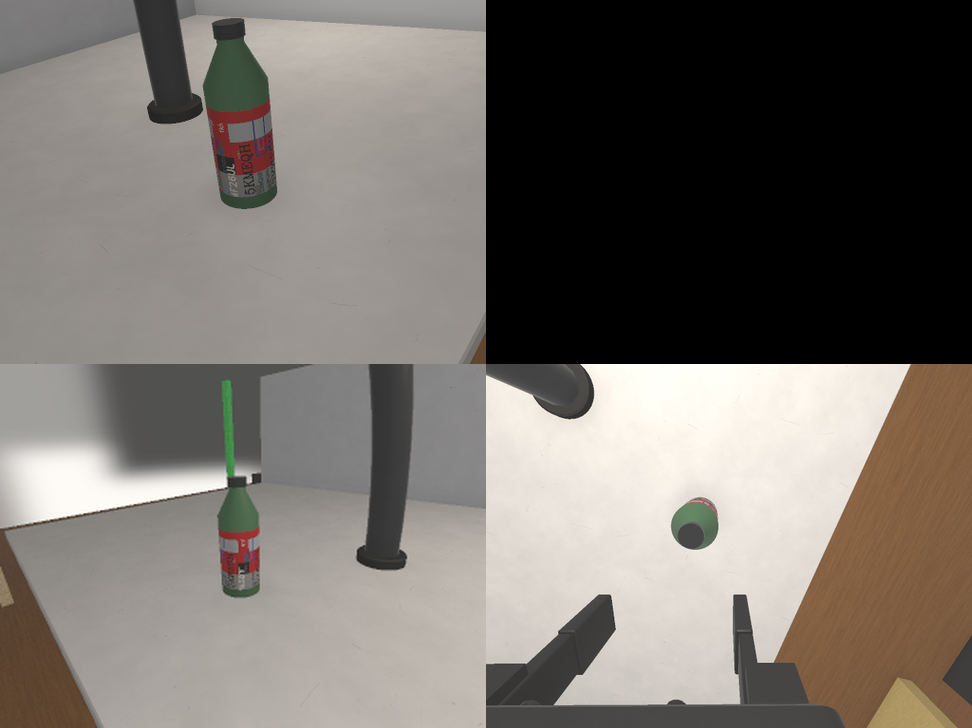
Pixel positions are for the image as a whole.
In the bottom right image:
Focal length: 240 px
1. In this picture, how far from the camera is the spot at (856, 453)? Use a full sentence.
The estimated depth of the spot at (856, 453) from the camera is 17.6 in.
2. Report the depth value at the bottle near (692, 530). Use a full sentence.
The camera's distance to the bottle near (692, 530) comes out to 11.0 in.
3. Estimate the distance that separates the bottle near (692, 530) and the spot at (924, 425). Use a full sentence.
The segment joining the bottle near (692, 530) and the spot at (924, 425) has a length of 57.5 in.
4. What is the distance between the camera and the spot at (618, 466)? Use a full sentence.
The spot at (618, 466) is at a depth of 16.9 in.
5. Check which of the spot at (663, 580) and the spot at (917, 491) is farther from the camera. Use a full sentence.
Of the spot at (663, 580) and the spot at (917, 491), the more remote from the camera is the spot at (917, 491).
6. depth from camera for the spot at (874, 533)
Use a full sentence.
The z-distance from the camera to the spot at (874, 533) is 51.8 in.
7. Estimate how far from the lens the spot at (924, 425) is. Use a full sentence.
The depth of the spot at (924, 425) is 46.7 in.
